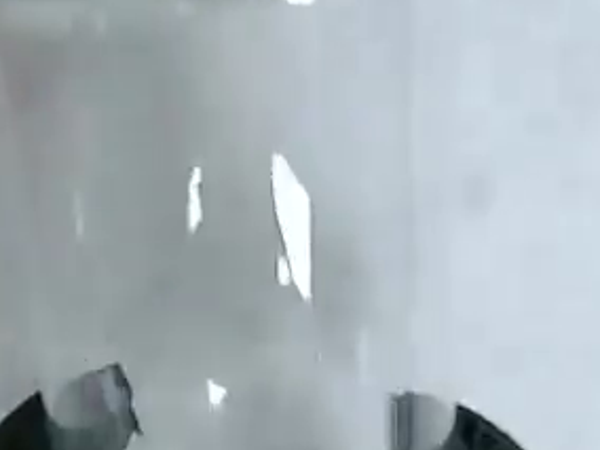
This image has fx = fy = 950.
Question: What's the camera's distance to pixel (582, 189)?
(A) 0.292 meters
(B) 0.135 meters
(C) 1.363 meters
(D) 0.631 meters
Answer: B

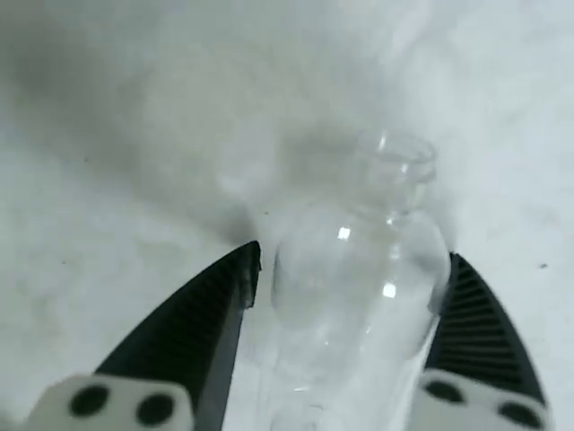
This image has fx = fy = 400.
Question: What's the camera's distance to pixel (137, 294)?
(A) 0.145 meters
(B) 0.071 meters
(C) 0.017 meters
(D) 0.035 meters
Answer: A

